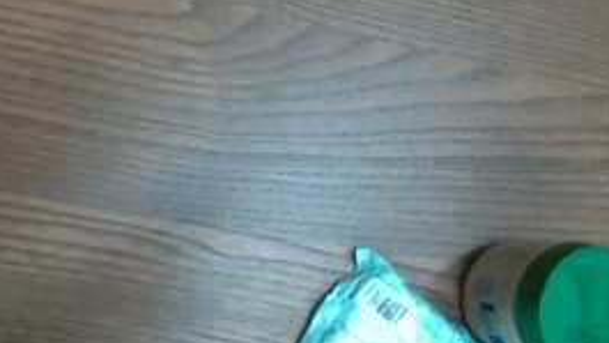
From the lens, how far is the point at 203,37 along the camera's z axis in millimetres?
409

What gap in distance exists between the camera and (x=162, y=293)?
15.51 inches

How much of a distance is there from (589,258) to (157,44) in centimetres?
24.6

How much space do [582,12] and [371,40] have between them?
14.1cm

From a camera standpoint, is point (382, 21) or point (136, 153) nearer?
point (136, 153)

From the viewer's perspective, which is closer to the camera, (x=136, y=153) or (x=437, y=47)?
(x=136, y=153)

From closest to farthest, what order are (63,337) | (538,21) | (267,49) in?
(63,337) < (267,49) < (538,21)

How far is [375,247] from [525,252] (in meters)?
0.081

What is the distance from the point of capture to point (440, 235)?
43.2 cm

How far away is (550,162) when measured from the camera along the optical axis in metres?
0.451

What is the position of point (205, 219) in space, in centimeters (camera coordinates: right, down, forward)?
(-5.3, 2.6, 40.2)

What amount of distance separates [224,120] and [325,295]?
0.363ft

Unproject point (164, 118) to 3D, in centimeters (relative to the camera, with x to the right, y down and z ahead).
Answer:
(-7.6, -2.9, 40.1)

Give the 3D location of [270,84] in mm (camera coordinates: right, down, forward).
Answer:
(-19, -49, 416)

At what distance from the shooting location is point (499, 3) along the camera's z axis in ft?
1.483

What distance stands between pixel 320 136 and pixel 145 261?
0.117 m

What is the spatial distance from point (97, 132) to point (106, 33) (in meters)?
0.054

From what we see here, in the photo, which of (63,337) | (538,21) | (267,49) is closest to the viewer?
(63,337)

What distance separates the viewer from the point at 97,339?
38.5 centimetres

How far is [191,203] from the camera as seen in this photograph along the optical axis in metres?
0.401

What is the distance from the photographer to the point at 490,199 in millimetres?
440

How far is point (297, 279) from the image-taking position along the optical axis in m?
0.411
